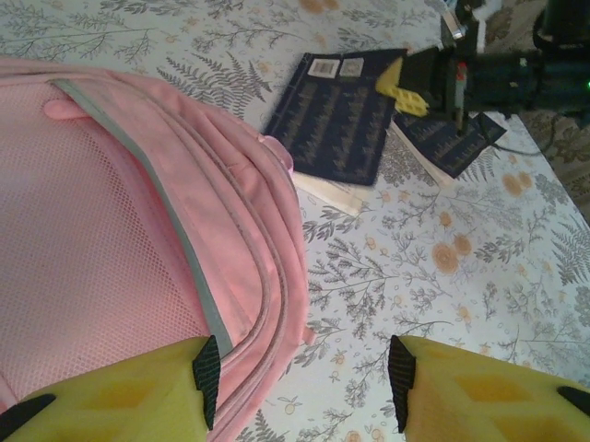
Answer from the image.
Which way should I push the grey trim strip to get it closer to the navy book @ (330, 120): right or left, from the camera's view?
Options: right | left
right
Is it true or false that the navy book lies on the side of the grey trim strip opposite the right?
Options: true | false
false
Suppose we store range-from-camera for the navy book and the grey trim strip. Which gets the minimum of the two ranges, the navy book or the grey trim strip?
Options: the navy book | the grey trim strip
the grey trim strip
